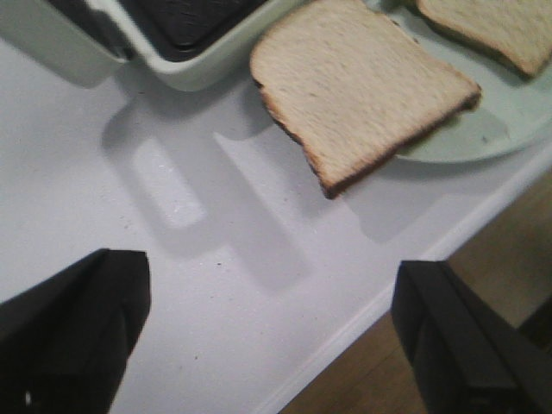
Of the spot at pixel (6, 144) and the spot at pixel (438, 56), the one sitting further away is the spot at pixel (6, 144).
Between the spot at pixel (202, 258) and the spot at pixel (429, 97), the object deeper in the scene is the spot at pixel (202, 258).
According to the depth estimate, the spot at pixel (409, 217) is twenty-seven centimetres from the camera.
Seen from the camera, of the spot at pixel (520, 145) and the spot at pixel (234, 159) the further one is the spot at pixel (234, 159).
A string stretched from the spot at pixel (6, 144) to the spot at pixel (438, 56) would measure thirty-eight centimetres.
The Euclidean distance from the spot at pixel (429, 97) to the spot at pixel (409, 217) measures seven centimetres.
